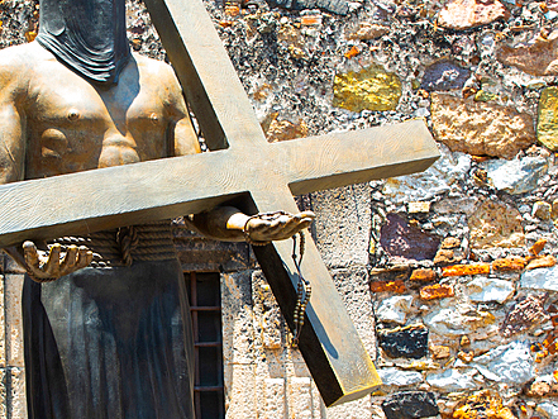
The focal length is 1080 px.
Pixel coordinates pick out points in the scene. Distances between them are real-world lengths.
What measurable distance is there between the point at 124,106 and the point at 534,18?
286 centimetres

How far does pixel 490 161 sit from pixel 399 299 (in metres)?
0.73

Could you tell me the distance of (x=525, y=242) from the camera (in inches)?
186

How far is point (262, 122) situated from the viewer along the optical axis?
4.65m

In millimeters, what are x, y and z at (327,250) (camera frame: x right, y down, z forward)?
(199, 172, 4586)

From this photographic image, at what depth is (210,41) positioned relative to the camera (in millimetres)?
2759

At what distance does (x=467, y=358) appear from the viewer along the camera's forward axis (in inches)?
181

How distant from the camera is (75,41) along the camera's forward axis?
254 cm

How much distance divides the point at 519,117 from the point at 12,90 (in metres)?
2.88

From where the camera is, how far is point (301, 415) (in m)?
4.44

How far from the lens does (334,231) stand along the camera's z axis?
4.61 metres

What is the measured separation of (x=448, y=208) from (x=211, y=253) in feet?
3.39

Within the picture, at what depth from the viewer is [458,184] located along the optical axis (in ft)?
15.6

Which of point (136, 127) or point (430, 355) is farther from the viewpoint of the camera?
point (430, 355)

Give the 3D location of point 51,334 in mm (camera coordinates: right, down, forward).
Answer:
(-529, 291, 2459)

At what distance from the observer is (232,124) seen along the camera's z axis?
2.61 m

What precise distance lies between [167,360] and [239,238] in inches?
13.1

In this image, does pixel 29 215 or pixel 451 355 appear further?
pixel 451 355

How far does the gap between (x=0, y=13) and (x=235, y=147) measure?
2380 millimetres

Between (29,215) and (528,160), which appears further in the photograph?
(528,160)

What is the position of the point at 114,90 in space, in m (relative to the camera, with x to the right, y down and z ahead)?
(-0.39, -0.28, 2.54)
